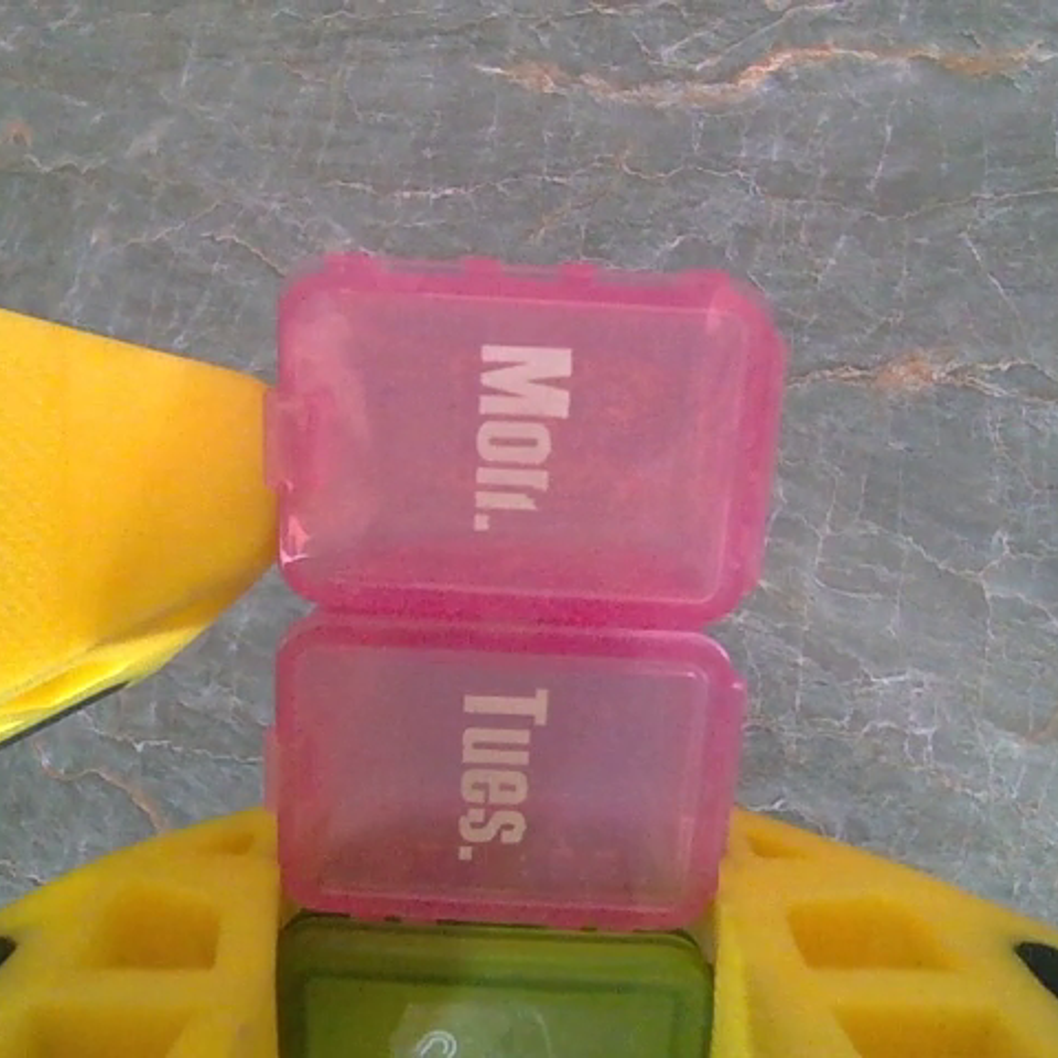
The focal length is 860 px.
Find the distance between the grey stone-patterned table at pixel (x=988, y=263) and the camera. Approximately 24.1 centimetres.
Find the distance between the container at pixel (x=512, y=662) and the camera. Approximately 7.1 centimetres.
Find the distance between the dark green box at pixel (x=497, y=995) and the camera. Approximately 7.5 centimetres.
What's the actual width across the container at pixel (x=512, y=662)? That'd be about 2.7 centimetres.
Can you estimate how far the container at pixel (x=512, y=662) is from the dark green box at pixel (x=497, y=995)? Roughly 3.0 centimetres in a straight line.
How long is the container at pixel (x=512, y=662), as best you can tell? My estimate is 4.0 centimetres.
